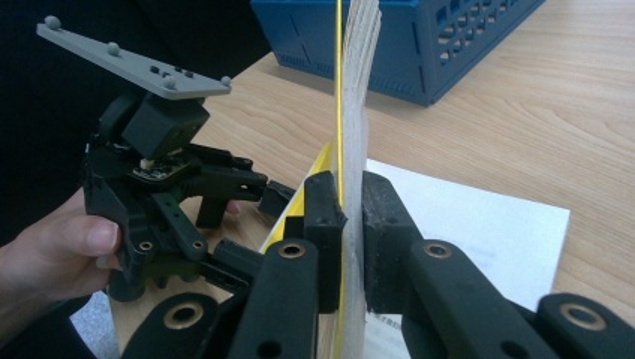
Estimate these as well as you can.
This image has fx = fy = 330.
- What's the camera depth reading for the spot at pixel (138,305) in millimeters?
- 244 mm.
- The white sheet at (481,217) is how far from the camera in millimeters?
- 190 mm.
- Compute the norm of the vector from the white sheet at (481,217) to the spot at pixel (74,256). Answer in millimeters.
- 237 mm.
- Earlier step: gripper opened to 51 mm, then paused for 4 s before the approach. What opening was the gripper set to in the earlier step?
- 51 mm
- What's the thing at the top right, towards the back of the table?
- A blue plastic basket
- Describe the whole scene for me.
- A black gripper in the foreground has its jaws on either side of a stack of paper with a yellow edge, held upright over a light wood table. On the left, a hand holds another black gripper device with a grey plate carrying small round markers on top. A white sheet lies on the table and a blue plastic basket sits behind.
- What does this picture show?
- A black gripper closing on an upright stack of paper above a wooden table, with a second handheld gripper on the left and a blue basket behind.
